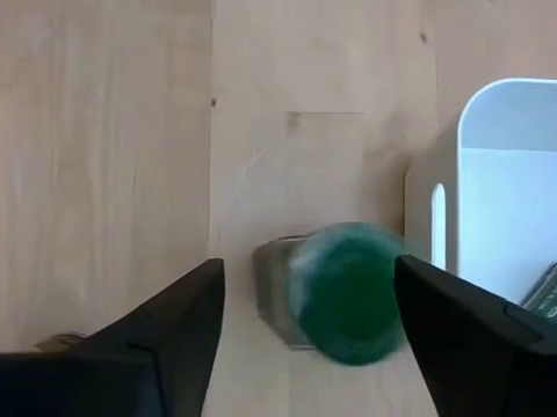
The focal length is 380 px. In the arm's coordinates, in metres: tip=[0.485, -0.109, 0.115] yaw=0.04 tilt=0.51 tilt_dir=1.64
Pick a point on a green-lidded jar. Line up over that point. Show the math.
Green-lidded jar: at (345, 294)
Going straight down, the gripper lands at: (304, 273)
Error right in the image ~ 0.012 m
Error up in the image ~ -0.006 m
Image right, in the arm's axes = (cos(yaw), sin(yaw)) = (cos(0.04), sin(0.04)) = (0.999, 0.040)
Image up, in the arm's axes = (-sin(yaw), cos(yaw)) = (-0.040, 0.999)
Move = error right * image right + error up * image up = 0.012 * (0.999, 0.040) + (-0.006) * (-0.040, 0.999) = (0.012, -0.006) m
Goal = tip + move = (0.485, -0.109) + (0.012, -0.006) = (0.497, -0.115) m
Length of the move = sqrt(0.012**2 + (-0.006)**2) = 0.013 m
Lined up already (within 0.02 m)? 0.013 < 0.02, so yes
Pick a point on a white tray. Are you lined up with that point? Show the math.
White tray: at (526, 151)
Going straight down, the gripper lands at: (304, 273)
Error right in the image ~ 0.141 m
Error up in the image ~ 0.070 m
Image right, in the arm's axes = (cos(yaw), sin(yaw)) = (cos(0.04), sin(0.04)) = (0.999, 0.040)
Image up, in the arm's axes = (-sin(yaw), cos(yaw)) = (-0.040, 0.999)
Move = error right * image right + error up * image up = 0.141 * (0.999, 0.040) + 0.070 * (-0.040, 0.999) = (0.138, 0.076) m
Goal = tip + move = (0.485, -0.109) + (0.138, 0.076) = (0.623, -0.033) m
Length of the move = sqrt(0.138**2 + 0.076**2) = 0.158 m
Lined up (within 0.02 m)? 0.158 >= 0.02, so no
